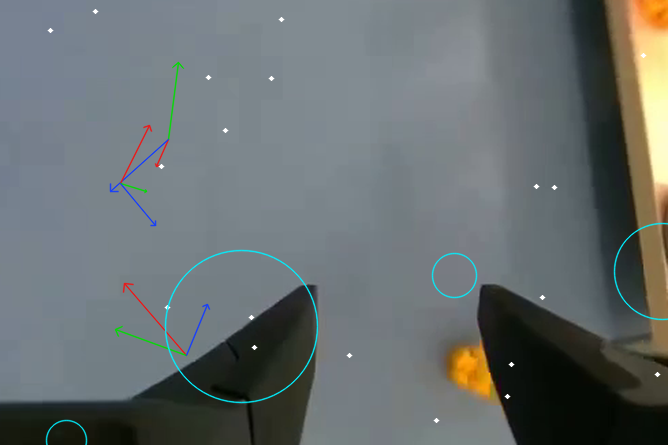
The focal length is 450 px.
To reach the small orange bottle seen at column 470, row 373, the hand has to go right.
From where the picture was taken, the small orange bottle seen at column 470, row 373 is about 8 inches away.
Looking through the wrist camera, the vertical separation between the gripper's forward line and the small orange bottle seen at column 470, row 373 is 3 inches down.
